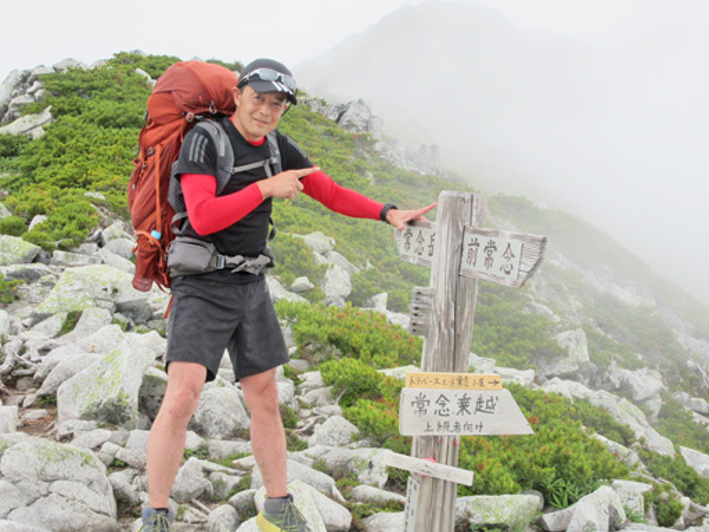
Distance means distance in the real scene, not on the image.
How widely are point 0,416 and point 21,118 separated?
18.2m

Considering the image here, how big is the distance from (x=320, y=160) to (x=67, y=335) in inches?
586

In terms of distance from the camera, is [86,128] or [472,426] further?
[86,128]

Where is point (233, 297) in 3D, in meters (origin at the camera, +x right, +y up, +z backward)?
(-0.74, -0.19, -3.08)

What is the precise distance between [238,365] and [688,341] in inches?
1027

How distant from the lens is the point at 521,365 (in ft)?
37.1

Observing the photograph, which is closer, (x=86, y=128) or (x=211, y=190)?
(x=211, y=190)

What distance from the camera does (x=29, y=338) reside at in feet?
21.6

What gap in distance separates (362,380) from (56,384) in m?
3.61

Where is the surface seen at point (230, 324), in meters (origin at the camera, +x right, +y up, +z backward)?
(-0.76, -0.36, -3.09)

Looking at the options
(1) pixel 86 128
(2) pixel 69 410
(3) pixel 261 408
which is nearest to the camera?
(3) pixel 261 408

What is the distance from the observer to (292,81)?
3.01m

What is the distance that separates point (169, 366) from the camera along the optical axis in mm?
2909

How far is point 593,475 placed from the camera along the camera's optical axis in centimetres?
539

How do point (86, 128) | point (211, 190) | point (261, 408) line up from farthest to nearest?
point (86, 128) > point (261, 408) > point (211, 190)

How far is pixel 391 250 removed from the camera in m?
15.9

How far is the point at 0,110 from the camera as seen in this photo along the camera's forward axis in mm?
20746

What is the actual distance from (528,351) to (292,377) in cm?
697

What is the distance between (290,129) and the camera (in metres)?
22.9

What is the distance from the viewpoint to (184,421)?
2.87 m

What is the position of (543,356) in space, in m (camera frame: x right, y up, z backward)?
(4.54, -2.19, -12.39)

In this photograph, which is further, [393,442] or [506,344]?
[506,344]

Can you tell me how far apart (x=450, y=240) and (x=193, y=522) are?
2785 mm
